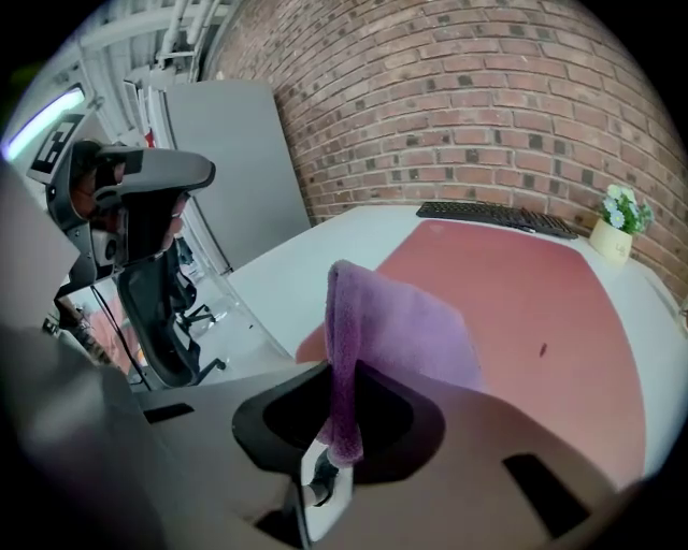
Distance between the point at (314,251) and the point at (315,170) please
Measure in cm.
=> 61.6 cm.
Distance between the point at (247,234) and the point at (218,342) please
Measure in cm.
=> 121.9 cm.
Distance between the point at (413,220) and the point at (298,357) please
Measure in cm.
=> 42.6 cm.
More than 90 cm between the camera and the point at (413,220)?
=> No.
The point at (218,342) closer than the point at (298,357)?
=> No.
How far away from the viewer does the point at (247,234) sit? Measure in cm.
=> 63.9 cm.
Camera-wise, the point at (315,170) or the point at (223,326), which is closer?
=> The point at (315,170).
